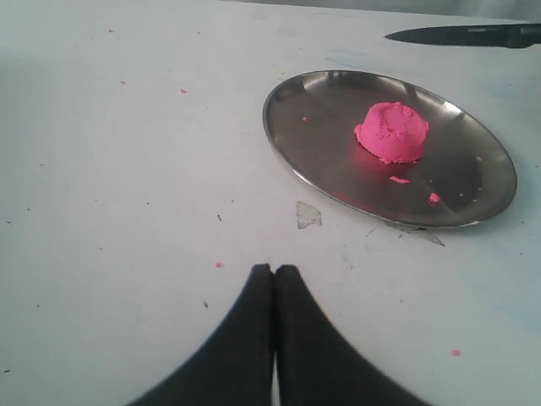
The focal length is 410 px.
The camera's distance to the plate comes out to 0.41 m.
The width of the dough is 0.07 m.
